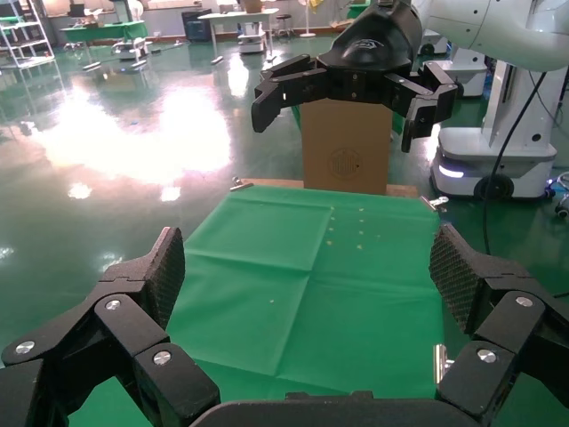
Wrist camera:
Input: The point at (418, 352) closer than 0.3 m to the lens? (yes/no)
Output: no
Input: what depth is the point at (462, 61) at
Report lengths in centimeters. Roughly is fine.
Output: about 466 cm
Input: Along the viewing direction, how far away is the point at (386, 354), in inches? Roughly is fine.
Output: about 28 in
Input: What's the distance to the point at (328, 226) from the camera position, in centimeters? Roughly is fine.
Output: about 105 cm
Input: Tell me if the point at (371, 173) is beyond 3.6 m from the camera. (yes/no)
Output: no
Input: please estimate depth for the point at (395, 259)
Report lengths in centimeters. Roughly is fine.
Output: about 93 cm
